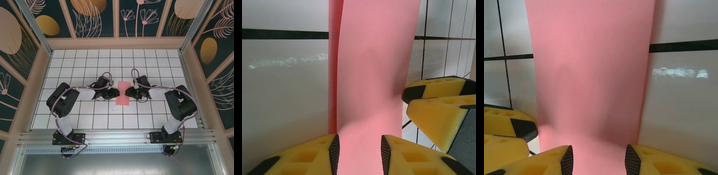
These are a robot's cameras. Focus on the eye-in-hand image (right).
1. Side offset from my fingertips to the paper at pixel x=589, y=67 (millimetres)? No need to be exact. Number only. Count right as positive.
-7
2. For the hand to aim right at the paper at pixel x=589, y=67, up or down according to its camera?
up
3. How far ahead along the tool axis is the paper at pixel x=589, y=67 from the TCP (millimetres)? No need to be exact. Number only.
30
